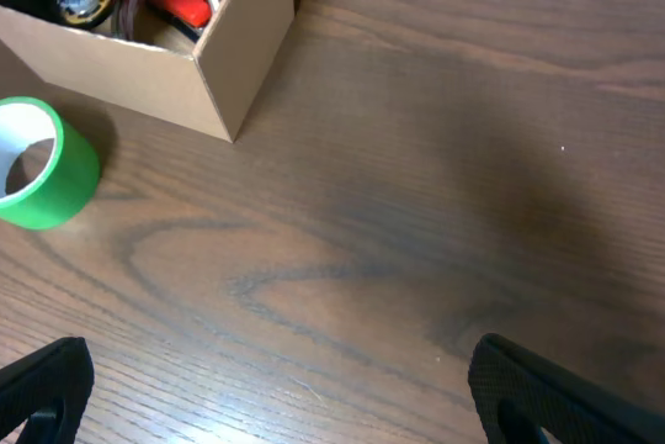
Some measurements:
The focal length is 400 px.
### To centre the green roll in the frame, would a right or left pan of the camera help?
left

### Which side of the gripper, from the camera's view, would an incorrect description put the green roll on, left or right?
right

